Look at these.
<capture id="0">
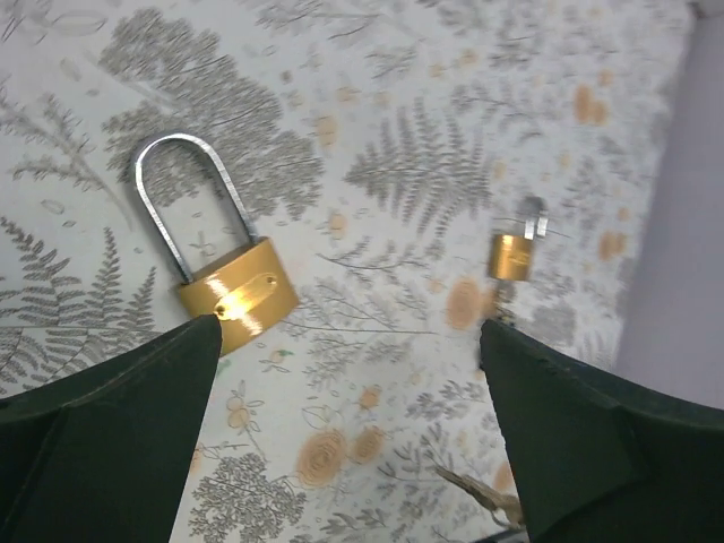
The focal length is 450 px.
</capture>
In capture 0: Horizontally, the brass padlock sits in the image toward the left.
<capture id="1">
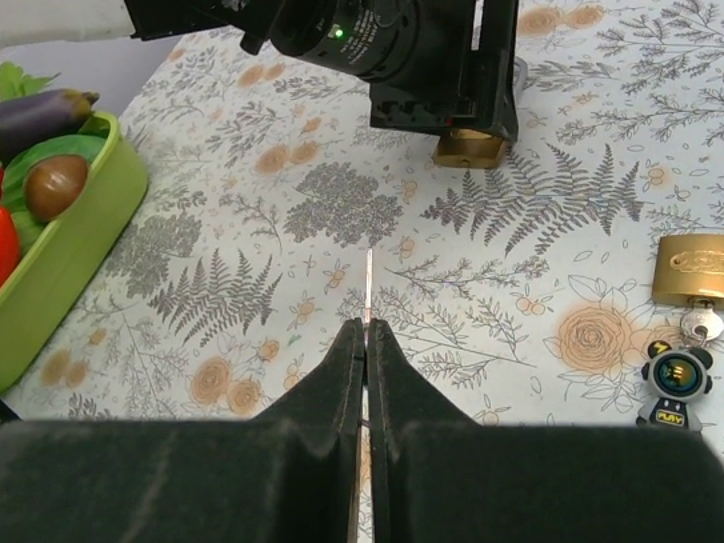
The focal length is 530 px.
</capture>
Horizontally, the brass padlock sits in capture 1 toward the right.
